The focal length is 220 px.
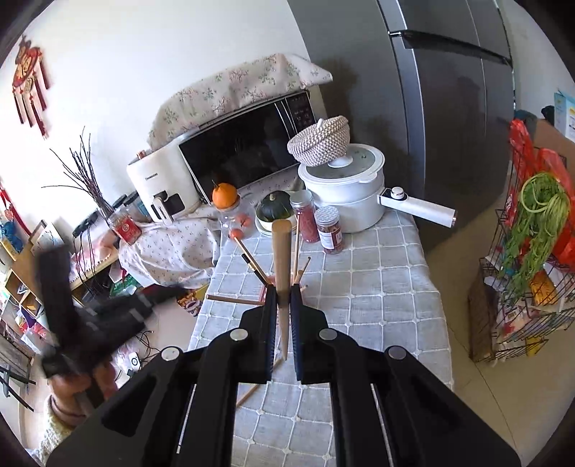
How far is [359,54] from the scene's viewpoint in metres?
0.484

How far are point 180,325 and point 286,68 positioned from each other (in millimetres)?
1156

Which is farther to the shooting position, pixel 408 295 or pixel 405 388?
pixel 408 295

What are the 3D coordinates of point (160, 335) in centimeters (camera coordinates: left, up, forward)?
(63.3, -50.3, 93.3)

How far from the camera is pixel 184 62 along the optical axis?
662 millimetres

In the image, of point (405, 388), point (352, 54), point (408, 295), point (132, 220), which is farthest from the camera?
point (132, 220)

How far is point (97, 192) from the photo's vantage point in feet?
2.602

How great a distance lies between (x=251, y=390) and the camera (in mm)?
375

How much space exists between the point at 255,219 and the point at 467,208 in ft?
2.945

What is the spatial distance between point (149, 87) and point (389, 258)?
44.62 inches

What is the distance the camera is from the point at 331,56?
61.8 cm

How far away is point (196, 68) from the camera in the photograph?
697 millimetres

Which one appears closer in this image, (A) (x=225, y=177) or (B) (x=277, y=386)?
(B) (x=277, y=386)

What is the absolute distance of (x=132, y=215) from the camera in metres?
0.806

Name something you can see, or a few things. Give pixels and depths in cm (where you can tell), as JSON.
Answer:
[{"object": "wooden chopstick", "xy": [281, 252]}, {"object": "pink basket", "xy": [263, 291]}, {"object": "air fryer", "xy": [162, 187], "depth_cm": 71.6}, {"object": "microwave", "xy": [244, 144], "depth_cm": 66.9}, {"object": "loose chopstick", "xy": [230, 299]}, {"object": "white cooker", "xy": [344, 193], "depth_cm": 50.6}]

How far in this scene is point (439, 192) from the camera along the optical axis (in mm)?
591

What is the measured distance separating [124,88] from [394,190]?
3.760 feet

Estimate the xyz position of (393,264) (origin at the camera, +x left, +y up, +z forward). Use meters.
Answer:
(-0.268, -0.065, 0.488)
